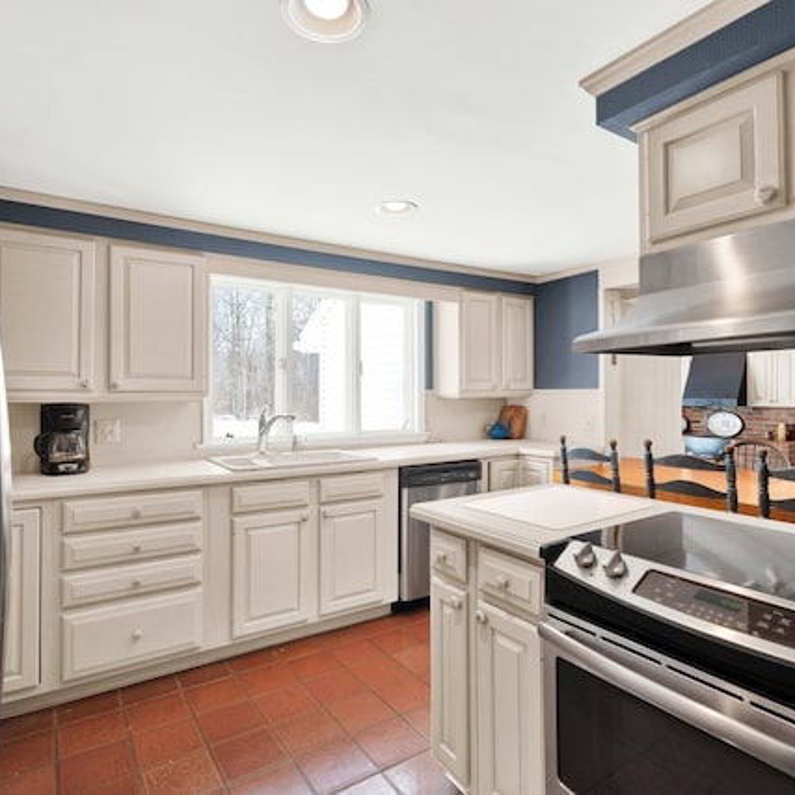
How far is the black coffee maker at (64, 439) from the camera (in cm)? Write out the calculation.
Opposite edges: (61, 403), (61, 475)
Physical span: about 34.0 cm
Span in the image = 475 - 403 = 72 px
Focal length: about 560 px
Depth = focal length * physical span / span in the image = 560 * 34.0 / 72 = 264.4 cm
